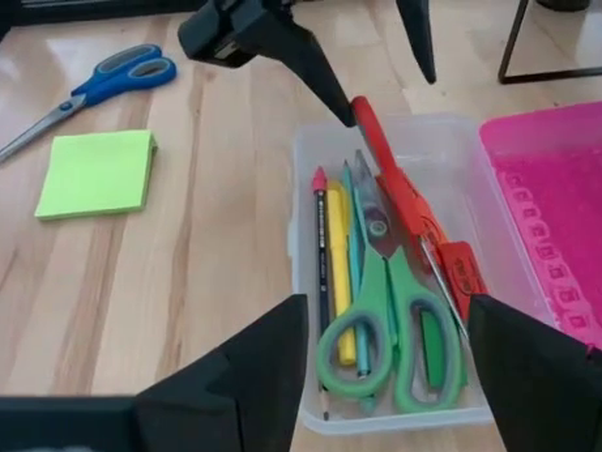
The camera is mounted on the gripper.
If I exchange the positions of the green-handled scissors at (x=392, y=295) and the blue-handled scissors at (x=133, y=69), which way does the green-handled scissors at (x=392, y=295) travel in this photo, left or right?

left

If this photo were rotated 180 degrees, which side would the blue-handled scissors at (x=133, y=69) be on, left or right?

right

